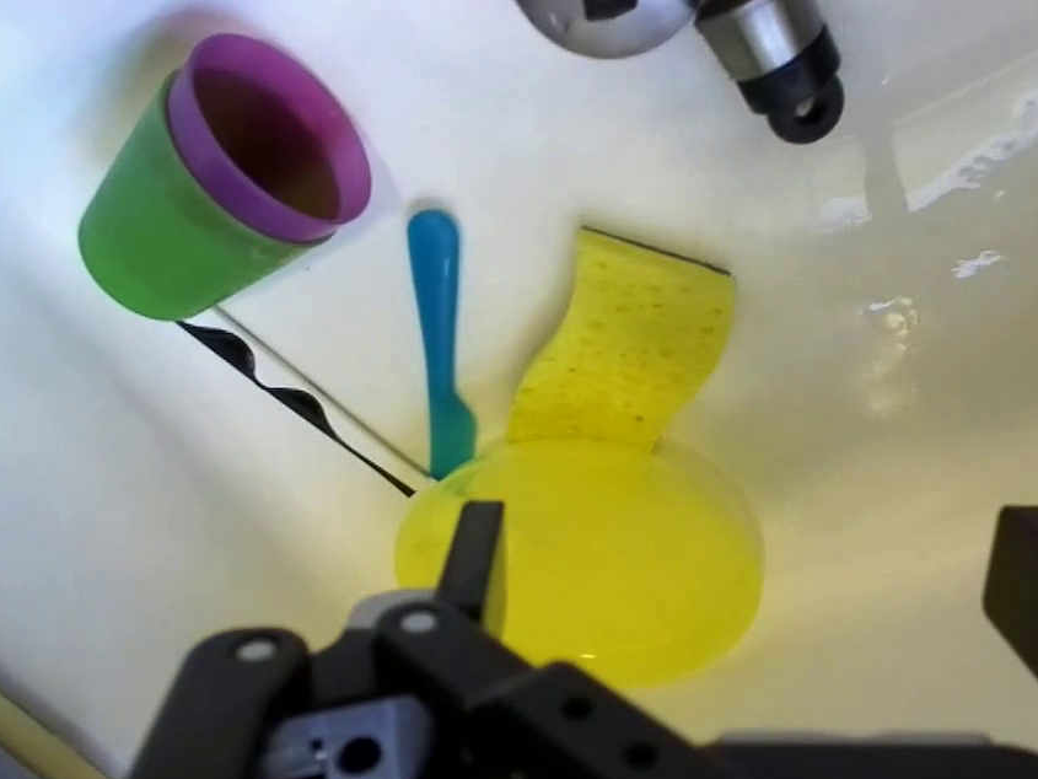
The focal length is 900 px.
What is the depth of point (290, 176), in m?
0.347
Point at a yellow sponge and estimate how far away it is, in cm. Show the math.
Pixel: (628, 337)
Opposite edges: (553, 333), (700, 388)
Apparent size = √((700 - 553)² + (388 - 333)²) = 157 px
Actual size ≈ 6.9 cm
Distance = focal length × actual size / apparent size = 900 × 6.9 / 157 = 39.6 cm
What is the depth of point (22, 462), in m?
0.365
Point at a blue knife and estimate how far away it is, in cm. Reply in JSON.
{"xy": [436, 333], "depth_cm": 41.5}
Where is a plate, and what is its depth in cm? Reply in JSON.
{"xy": [628, 567], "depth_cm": 46.6}
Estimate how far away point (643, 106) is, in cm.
35.0
